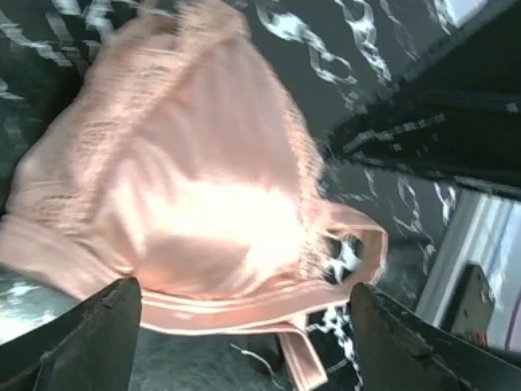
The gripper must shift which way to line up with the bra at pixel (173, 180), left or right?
left
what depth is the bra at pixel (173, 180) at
19.7 cm
